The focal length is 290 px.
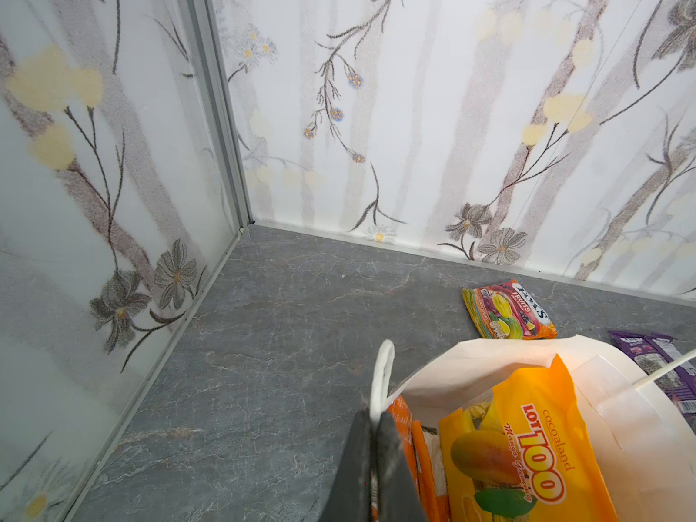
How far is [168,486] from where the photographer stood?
0.360 m

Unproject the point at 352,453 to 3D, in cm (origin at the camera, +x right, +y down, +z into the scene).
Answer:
(0.2, 4.6, 7.5)

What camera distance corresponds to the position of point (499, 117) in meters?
0.462

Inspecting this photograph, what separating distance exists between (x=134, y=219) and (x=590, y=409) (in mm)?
539

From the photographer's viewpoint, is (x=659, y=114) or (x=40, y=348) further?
(x=659, y=114)

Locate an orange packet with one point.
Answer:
(421, 456)

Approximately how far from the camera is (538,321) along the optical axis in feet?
1.639

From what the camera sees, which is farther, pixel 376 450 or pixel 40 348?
pixel 40 348

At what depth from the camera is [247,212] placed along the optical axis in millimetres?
642

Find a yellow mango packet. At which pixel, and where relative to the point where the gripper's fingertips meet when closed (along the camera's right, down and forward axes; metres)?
(532, 443), offset (0.145, 0.092, 0.135)

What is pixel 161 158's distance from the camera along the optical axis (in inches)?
16.47

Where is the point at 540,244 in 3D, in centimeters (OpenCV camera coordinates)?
(42.2, -3.4, 60.1)

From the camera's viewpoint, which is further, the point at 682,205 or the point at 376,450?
the point at 682,205

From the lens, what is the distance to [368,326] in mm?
511

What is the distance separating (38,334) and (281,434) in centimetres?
27.1

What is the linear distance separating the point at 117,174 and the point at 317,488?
421 millimetres

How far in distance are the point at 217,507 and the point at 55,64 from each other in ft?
1.464

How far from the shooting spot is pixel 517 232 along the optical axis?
59.3cm

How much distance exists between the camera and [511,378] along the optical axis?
262mm
